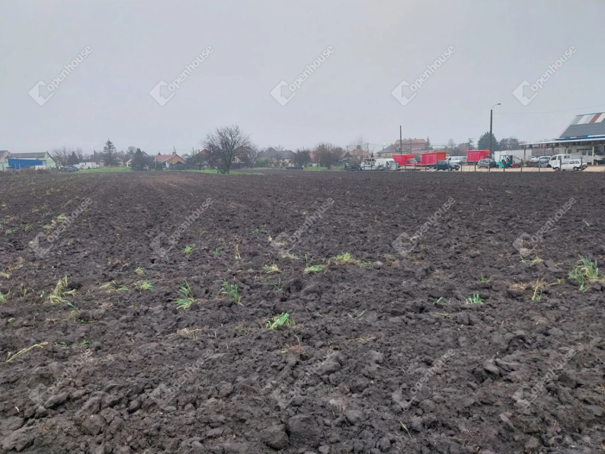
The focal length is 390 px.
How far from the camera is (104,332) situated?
4336mm

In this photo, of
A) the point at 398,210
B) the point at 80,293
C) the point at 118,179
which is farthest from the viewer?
the point at 118,179

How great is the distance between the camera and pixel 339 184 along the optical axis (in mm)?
26359

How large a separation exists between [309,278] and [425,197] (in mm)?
11684

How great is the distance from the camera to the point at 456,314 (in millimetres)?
4512

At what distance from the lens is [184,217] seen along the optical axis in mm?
12289

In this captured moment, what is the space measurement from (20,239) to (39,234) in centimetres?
54

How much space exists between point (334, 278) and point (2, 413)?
4125 mm

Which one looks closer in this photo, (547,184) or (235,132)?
(547,184)

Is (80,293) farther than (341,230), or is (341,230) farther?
(341,230)

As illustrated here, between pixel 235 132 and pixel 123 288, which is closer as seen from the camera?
pixel 123 288

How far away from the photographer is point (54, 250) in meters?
8.23

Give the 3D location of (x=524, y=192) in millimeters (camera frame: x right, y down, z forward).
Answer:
(9487, -1474, 16453)

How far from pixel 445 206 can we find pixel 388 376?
10.5 metres

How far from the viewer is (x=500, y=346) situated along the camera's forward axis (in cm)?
377

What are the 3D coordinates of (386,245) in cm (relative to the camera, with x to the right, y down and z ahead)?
(174, 38, 804)

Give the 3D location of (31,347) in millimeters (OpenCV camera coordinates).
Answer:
(-2797, 1245, 3975)

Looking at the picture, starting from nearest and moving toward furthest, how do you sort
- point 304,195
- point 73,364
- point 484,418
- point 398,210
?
point 484,418 → point 73,364 → point 398,210 → point 304,195

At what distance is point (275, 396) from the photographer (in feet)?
10.3

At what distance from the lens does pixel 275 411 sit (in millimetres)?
2963

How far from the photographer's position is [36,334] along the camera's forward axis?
4344mm

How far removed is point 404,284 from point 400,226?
4517mm

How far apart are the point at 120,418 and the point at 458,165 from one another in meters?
52.9
